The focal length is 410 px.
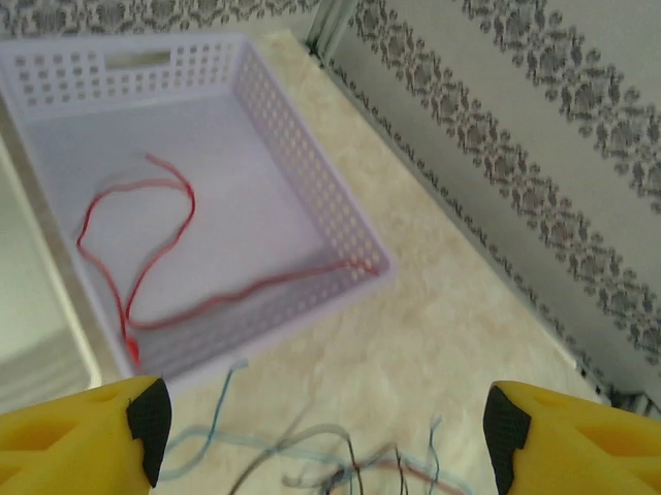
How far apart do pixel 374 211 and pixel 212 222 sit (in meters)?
0.21

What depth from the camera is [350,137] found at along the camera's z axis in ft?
1.90

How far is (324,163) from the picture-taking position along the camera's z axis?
1.411 feet

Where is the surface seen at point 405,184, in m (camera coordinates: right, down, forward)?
(0.116, -0.095, 0.579)

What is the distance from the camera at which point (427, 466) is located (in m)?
0.41

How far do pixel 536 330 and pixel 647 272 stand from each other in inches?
5.80

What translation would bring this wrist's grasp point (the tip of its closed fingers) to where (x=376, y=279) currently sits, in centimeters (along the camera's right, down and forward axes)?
(4.9, -0.7, 28.8)

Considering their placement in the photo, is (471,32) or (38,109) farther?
(471,32)

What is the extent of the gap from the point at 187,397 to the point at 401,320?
0.806ft

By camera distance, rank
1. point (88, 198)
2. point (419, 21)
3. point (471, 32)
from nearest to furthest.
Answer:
1. point (88, 198)
2. point (471, 32)
3. point (419, 21)

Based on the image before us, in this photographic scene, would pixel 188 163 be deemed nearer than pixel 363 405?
No

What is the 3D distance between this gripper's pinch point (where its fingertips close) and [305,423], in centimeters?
31.4

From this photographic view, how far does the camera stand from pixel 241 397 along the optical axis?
370 millimetres

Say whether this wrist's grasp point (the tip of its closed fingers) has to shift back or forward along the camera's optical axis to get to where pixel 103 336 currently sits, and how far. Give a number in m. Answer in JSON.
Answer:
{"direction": "forward", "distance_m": 0.196}

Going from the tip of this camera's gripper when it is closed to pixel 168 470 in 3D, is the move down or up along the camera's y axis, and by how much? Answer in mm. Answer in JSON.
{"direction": "down", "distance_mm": 143}

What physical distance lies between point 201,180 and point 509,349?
16.87 inches

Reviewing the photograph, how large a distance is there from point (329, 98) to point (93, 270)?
1.324 feet

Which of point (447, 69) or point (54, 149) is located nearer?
point (54, 149)

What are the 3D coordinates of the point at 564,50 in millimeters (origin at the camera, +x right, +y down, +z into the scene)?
(274, -229, 456)

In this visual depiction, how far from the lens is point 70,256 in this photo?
0.950ft

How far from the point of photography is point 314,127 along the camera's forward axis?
0.56 metres

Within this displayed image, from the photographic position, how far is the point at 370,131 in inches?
23.69

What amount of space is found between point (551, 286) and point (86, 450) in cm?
65.3

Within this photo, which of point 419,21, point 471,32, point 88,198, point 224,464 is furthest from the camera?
point 419,21

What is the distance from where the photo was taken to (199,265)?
407 mm

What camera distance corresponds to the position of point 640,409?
21.99 inches

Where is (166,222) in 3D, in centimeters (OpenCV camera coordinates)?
(-16.0, -2.9, 41.3)
